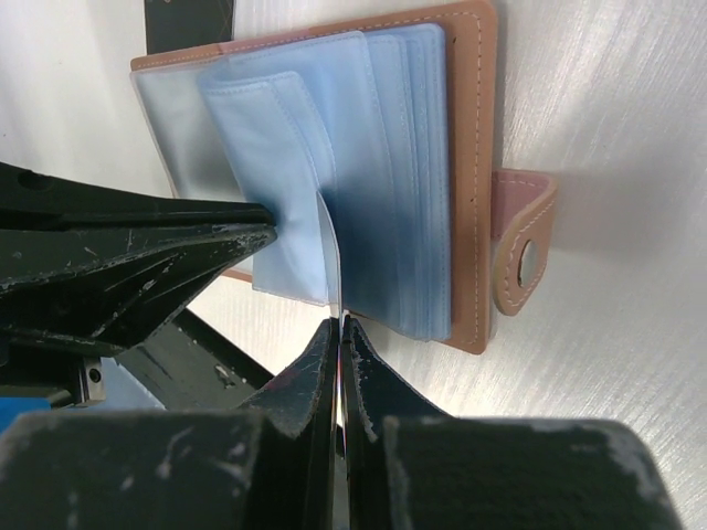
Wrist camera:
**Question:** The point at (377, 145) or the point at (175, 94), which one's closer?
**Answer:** the point at (377, 145)

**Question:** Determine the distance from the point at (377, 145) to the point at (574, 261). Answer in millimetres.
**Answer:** 65 mm

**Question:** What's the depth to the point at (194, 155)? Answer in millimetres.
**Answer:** 193 mm

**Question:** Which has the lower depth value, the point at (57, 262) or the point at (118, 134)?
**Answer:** the point at (57, 262)

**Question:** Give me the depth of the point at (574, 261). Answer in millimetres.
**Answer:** 117 mm

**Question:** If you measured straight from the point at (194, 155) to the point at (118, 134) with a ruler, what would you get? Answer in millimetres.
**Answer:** 78 mm

